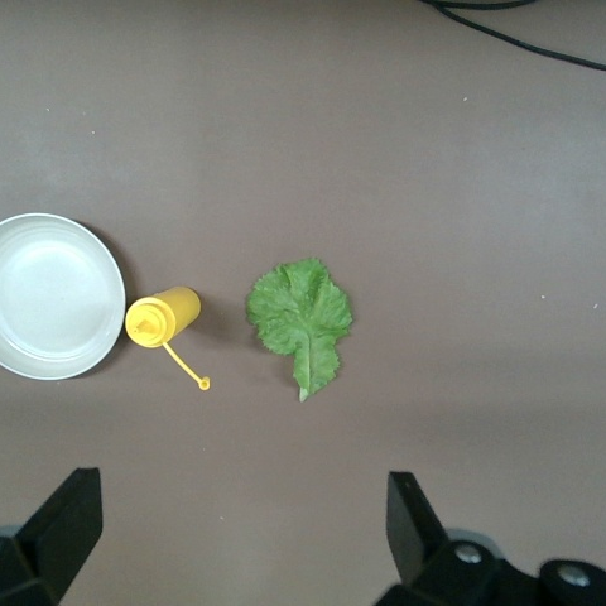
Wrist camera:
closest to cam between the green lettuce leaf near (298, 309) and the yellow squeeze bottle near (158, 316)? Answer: The yellow squeeze bottle
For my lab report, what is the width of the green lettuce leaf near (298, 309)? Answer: 4.4 inches
